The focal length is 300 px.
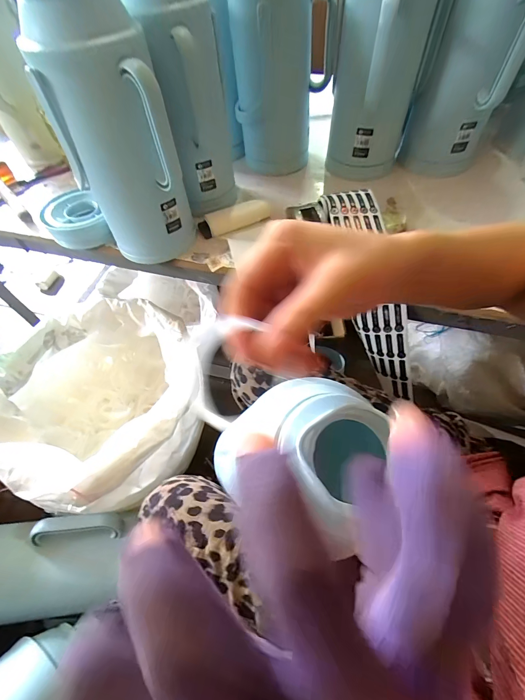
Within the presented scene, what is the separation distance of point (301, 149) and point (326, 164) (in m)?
0.10

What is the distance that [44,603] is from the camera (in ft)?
1.63

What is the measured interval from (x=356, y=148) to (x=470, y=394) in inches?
24.17

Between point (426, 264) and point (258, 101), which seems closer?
point (426, 264)

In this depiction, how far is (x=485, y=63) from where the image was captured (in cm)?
65.2

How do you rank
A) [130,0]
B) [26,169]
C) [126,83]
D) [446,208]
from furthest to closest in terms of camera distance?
[26,169] > [446,208] > [130,0] > [126,83]

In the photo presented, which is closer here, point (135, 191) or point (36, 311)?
point (135, 191)

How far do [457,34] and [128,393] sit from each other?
945 millimetres

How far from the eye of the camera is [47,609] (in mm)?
503

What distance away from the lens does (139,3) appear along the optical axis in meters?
0.44

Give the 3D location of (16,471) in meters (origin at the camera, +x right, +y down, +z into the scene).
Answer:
(-0.358, 0.177, 0.443)

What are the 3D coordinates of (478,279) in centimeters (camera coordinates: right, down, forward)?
(19.4, -6.3, 27.3)

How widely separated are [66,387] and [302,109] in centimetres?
81.4

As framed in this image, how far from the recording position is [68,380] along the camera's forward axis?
693 millimetres

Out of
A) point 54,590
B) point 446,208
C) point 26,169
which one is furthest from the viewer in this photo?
point 26,169

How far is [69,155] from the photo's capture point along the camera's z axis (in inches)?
17.66

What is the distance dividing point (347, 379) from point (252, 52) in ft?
2.06

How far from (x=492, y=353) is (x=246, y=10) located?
0.81 meters

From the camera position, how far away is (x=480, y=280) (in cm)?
27.5

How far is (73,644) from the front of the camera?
0.49 meters

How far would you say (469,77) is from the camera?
66.2 cm

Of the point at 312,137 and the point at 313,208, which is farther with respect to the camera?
the point at 312,137

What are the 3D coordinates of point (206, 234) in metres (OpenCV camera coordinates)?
(-0.112, -0.231, 0.611)
